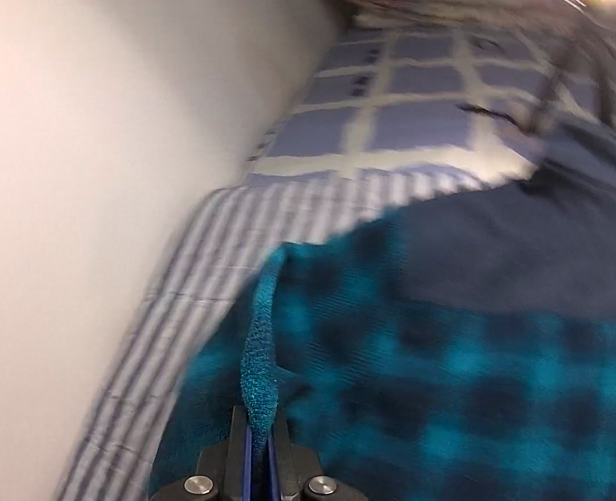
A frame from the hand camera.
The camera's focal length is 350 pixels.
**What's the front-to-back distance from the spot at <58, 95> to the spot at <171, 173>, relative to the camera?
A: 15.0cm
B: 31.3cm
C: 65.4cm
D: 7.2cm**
A

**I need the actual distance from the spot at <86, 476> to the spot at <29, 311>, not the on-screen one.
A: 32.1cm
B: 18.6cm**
B

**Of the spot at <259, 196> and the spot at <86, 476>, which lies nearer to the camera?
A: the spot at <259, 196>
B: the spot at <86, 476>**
B

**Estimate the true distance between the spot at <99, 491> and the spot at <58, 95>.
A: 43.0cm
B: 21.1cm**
A

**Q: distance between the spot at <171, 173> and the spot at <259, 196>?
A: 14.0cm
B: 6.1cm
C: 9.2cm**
A

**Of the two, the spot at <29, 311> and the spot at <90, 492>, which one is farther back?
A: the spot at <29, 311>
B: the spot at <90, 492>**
A

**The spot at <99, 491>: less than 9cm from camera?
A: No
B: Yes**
A

